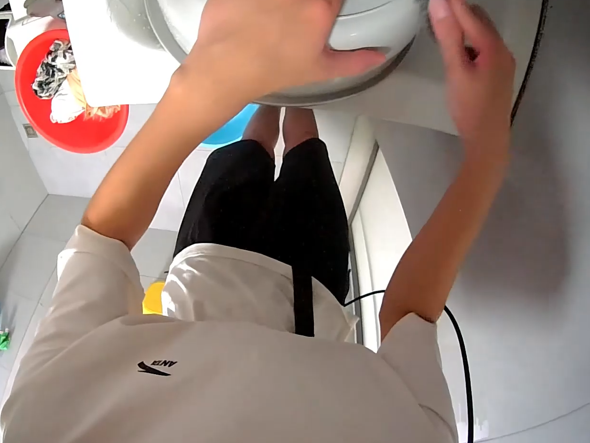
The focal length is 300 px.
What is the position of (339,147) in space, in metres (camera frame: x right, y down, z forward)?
(0.197, -0.311, 1.233)

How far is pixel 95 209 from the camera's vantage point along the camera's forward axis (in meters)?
0.25

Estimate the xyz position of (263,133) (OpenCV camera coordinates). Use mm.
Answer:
(-81, -235, 767)

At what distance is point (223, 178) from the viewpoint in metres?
0.62

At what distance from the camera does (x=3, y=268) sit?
100.6 centimetres

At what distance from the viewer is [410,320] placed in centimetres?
32.3

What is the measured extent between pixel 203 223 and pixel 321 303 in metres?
0.24

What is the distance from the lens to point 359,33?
194 millimetres

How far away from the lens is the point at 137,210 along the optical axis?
259 millimetres

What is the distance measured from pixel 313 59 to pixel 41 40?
2.198 feet

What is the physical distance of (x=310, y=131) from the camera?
0.79 metres

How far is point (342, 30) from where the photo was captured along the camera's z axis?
18.6 cm

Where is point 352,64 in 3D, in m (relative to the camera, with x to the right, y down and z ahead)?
(0.050, -0.120, 0.204)

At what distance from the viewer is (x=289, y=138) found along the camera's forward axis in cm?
76.0
